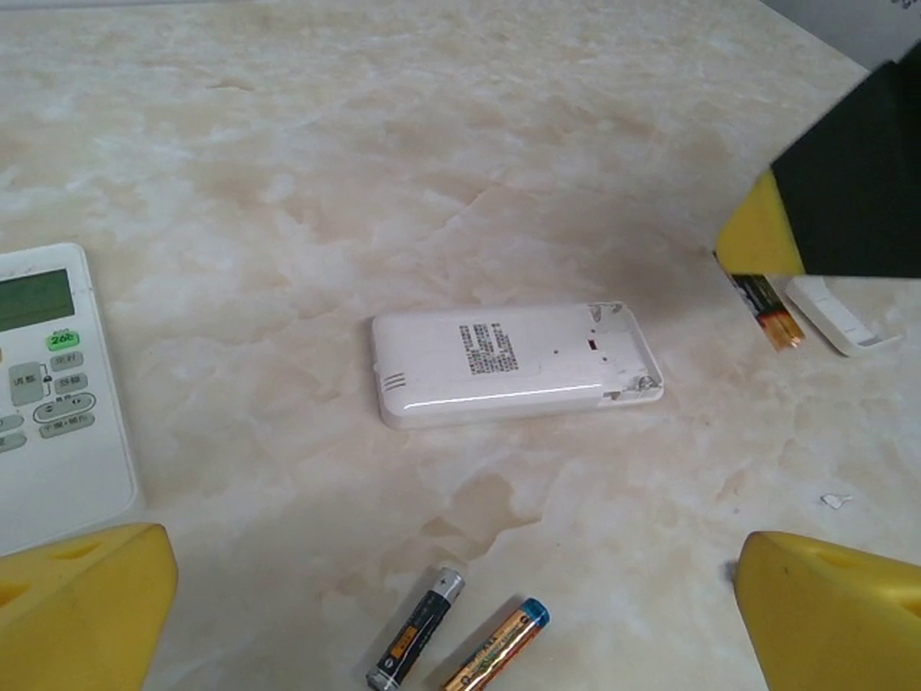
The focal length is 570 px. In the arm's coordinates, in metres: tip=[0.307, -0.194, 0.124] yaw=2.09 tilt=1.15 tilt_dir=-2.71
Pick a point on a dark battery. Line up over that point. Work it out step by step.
Dark battery: pixel (418, 634)
Spot straight below the gripper: (391, 671)
Error right in the image ≈ 0.008 m
Error up in the image ≈ 0.010 m
Image right, in the arm's axes = (cos(yaw), sin(yaw)) = (cos(2.09), sin(2.09)) = (-0.496, 0.868)
Image up, in the arm's axes = (-sin(yaw), cos(yaw)) = (-0.868, -0.496)
Move = error right × image right + error up × image up = 0.008 × (-0.496, 0.868) + 0.010 × (-0.868, -0.496) = (-0.013, 0.002) m
New position = tip + move = (0.307, -0.194) + (-0.013, 0.002) = (0.294, -0.192) m
Length of the move = √((-0.013)² + 0.002²) = 0.013 m
Lined up already (within 0.02 m)? 0.013 < 0.02, so yes
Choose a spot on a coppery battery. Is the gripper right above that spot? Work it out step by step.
Coppery battery: pixel (498, 647)
Spot straight below the gripper: (391, 671)
Error right in the image ≈ 0.034 m
Error up in the image ≈ 0.008 m
Image right, in the arm's axes = (cos(yaw), sin(yaw)) = (cos(2.09), sin(2.09)) = (-0.496, 0.868)
Image up, in the arm's axes = (-sin(yaw), cos(yaw)) = (-0.868, -0.496)
Move = error right × image right + error up × image up = 0.034 × (-0.496, 0.868) + 0.008 × (-0.868, -0.496) = (-0.024, 0.026) m
New position = tip + move = (0.307, -0.194) + (-0.024, 0.026) = (0.283, -0.168) m
Length of the move = √((-0.024)² + 0.026²) = 0.035 m
Lined up (within 0.02 m)? 0.035 ≥ 0.02, so no
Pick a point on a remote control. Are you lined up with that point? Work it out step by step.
Remote control: pixel (511, 363)
Spot straight below the gripper: (391, 671)
Error right in the image ≈ 0.041 m
Error up in the image ≈ 0.115 m
Image right, in the arm's axes = (cos(yaw), sin(yaw)) = (cos(2.09), sin(2.09)) = (-0.496, 0.868)
Image up, in the arm's axes = (-sin(yaw), cos(yaw)) = (-0.868, -0.496)
Move = error right × image right + error up × image up = 0.041 × (-0.496, 0.868) + 0.115 × (-0.868, -0.496) = (-0.120, -0.021) m
New position = tip + move = (0.307, -0.194) + (-0.120, -0.021) = (0.187, -0.215) m
Length of the move = √((-0.120)² + (-0.021)²) = 0.122 m
Lined up (within 0.02 m)? 0.122 ≥ 0.02, so no
